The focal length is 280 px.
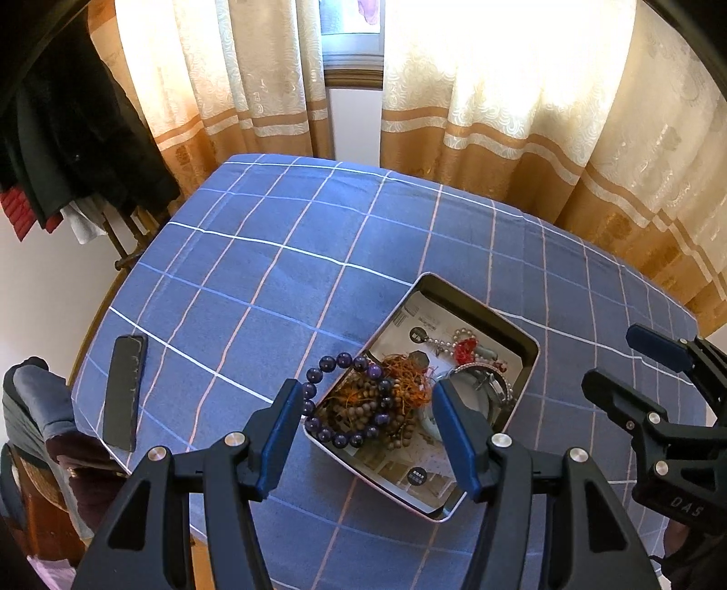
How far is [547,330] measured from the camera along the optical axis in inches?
11.76

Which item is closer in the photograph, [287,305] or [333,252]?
[287,305]

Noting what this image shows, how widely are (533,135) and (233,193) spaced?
2.439 feet

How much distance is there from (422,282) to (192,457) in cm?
26.8

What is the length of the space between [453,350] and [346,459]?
15.8cm

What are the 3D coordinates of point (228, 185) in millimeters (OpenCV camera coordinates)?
(-251, -233, 429)

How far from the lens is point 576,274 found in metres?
0.337

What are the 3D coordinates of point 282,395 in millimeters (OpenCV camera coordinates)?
(-32, 32, 101)

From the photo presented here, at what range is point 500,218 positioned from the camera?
0.373m

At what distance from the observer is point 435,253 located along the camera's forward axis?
0.349 metres

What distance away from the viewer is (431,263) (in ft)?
1.122

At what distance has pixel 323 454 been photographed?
0.239 meters

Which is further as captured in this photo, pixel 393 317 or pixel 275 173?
pixel 275 173

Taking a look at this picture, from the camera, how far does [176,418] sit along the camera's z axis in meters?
0.247

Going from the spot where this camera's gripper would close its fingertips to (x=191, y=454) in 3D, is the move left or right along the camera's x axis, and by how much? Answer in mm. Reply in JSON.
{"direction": "left", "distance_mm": 56}

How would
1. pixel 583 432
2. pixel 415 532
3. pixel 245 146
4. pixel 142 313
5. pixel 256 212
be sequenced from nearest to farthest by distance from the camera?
pixel 415 532 → pixel 583 432 → pixel 142 313 → pixel 256 212 → pixel 245 146

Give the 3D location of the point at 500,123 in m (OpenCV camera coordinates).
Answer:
(0.318, -0.448, 0.491)

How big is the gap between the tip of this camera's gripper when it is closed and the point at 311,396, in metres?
0.101

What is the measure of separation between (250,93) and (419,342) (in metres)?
0.735

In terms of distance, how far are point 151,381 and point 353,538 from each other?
29.3 centimetres

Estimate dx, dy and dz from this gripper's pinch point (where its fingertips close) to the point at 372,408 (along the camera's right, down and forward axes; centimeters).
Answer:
(0.6, 4.6, 9.5)

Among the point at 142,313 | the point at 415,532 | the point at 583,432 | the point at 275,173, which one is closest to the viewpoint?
the point at 415,532

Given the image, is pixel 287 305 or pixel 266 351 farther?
pixel 287 305

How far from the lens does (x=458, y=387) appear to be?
264 mm

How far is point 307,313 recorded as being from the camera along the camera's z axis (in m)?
0.309

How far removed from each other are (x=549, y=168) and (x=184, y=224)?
0.876 meters

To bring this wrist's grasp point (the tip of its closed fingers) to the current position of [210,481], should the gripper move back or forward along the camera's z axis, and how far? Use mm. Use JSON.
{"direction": "back", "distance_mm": 75}
